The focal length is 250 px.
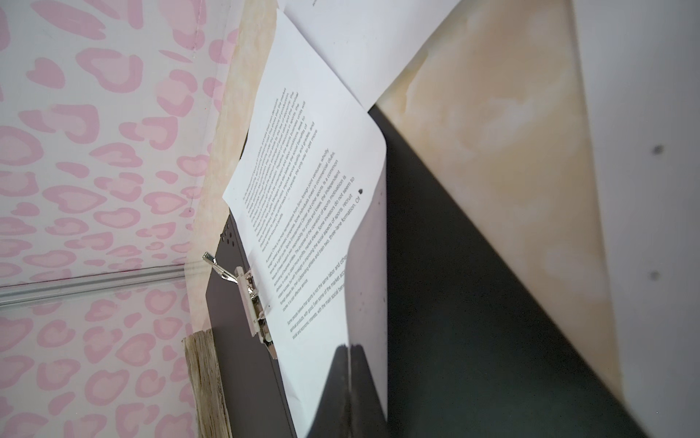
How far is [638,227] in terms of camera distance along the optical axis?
0.235 ft

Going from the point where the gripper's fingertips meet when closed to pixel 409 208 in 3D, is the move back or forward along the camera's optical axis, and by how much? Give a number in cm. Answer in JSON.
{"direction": "forward", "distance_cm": 3.4}

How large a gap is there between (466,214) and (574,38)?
0.064 m

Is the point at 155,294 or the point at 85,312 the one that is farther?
the point at 155,294

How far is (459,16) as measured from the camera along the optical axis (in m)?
0.107

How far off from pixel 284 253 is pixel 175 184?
1.347ft

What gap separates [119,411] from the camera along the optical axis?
542mm

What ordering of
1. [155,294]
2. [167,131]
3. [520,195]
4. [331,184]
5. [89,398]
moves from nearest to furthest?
[520,195]
[331,184]
[167,131]
[89,398]
[155,294]

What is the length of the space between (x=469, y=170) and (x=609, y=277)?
56 mm

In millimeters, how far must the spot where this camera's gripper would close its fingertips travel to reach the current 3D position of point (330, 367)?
15

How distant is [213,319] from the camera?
0.455 metres

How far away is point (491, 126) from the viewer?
0.325ft

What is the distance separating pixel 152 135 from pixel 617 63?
1.741 ft

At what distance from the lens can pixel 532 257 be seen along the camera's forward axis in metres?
0.091

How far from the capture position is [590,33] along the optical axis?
7.7cm

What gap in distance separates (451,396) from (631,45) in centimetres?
13.5

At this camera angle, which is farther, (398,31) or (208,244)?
(208,244)

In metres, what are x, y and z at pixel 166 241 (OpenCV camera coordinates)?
(-0.460, 0.053, 0.624)

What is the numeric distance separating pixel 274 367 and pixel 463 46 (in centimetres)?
29.5

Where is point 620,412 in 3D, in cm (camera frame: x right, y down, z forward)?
(8.4, 5.6, 7.5)

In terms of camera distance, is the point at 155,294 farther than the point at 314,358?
Yes

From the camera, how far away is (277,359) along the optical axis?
0.252 metres

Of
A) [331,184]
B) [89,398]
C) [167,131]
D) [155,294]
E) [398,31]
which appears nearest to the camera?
[398,31]

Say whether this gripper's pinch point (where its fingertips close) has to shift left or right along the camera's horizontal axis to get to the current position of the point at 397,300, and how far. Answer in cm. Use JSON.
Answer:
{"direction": "right", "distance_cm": 2.9}

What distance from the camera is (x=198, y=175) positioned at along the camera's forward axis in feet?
1.656

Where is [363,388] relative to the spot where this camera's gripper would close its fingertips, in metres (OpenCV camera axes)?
(0.006, -0.005, -0.023)

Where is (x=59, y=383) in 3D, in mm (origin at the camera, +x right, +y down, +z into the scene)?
(-611, 325, 518)
